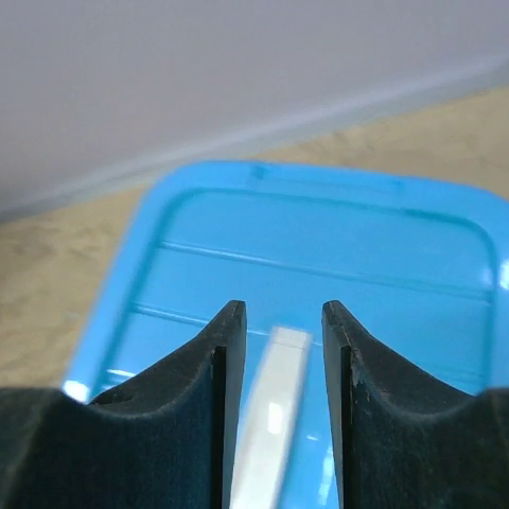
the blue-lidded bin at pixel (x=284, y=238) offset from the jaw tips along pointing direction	90 mm.
